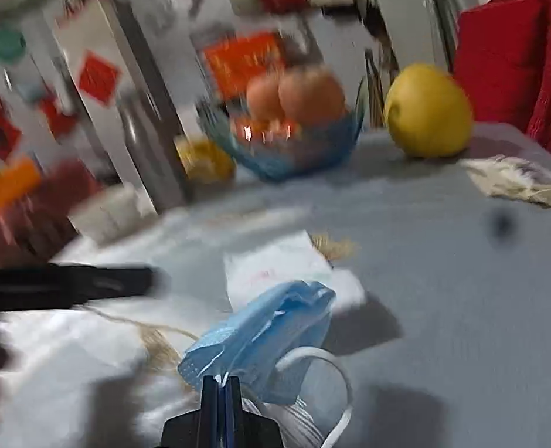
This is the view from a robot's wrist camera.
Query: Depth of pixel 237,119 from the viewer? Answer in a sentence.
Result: It's 52 centimeters away.
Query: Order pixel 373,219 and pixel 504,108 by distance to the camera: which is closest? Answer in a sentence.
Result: Pixel 373,219 is closer to the camera.
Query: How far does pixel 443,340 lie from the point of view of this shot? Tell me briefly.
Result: Roughly 19 centimeters.
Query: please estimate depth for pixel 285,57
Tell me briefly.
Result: Roughly 193 centimeters.
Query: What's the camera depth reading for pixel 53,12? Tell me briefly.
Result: Maybe 215 centimeters.
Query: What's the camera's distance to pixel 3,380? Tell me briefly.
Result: About 25 centimeters from the camera.
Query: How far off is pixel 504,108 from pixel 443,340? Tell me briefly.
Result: Straight line: 71 centimeters.
